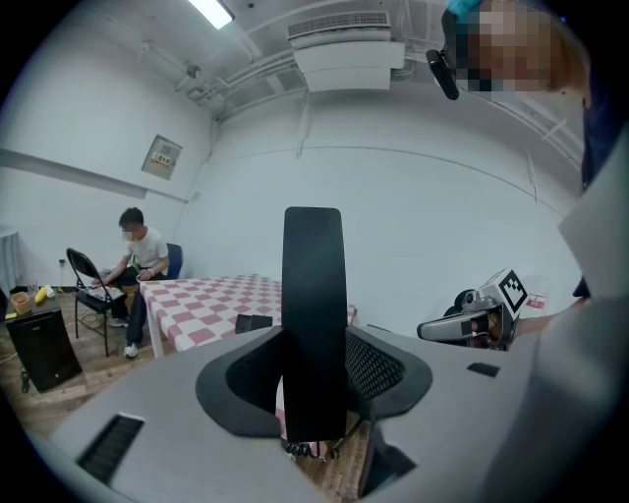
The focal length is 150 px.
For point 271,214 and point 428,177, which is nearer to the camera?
point 428,177

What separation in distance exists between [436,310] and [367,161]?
1.351 meters

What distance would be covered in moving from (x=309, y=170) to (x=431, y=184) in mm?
1096

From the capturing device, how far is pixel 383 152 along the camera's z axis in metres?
1.093

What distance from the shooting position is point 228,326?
0.492 m

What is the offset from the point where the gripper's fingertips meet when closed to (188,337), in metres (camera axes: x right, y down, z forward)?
(-0.413, 0.223, 0.242)

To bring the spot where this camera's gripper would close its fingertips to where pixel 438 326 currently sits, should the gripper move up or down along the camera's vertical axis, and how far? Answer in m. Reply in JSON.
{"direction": "down", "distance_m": 0.051}

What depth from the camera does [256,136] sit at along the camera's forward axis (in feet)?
5.431

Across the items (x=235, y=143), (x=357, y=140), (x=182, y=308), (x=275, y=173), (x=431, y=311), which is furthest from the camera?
(x=235, y=143)

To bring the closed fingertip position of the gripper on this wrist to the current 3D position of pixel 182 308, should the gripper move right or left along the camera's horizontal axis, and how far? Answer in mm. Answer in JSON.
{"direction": "left", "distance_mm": 566}

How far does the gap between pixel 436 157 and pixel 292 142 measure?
1.456 metres

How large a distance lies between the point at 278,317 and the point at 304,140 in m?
1.679

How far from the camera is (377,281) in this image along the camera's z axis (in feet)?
3.489

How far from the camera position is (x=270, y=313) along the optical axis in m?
0.698

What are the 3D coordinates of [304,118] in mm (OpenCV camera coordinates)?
(-106, -1499, 1321)

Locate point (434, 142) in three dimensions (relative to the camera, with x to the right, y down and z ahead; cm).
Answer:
(109.6, -99.1, 93.0)

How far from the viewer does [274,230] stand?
4.634ft

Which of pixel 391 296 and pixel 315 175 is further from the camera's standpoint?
pixel 315 175

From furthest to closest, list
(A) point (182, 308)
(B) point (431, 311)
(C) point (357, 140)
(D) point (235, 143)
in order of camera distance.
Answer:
(D) point (235, 143)
(C) point (357, 140)
(B) point (431, 311)
(A) point (182, 308)

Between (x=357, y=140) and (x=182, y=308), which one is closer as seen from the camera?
(x=182, y=308)

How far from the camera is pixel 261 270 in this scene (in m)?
1.438

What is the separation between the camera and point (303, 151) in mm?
1370

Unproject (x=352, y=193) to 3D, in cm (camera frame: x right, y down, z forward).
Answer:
(32.4, -49.7, 117.2)

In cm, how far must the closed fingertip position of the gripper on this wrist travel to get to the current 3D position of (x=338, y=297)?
2.2

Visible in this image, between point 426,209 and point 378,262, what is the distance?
0.563 metres

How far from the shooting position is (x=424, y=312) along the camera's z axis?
919 millimetres

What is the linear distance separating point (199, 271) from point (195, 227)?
70.3cm
